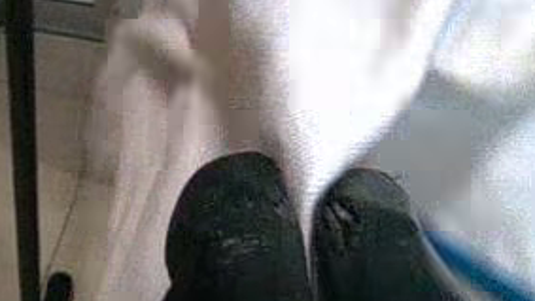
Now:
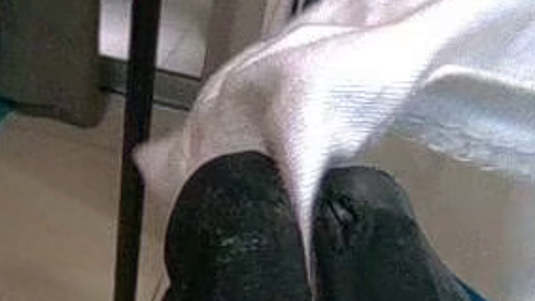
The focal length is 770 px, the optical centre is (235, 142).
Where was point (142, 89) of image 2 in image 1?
[22, 9]
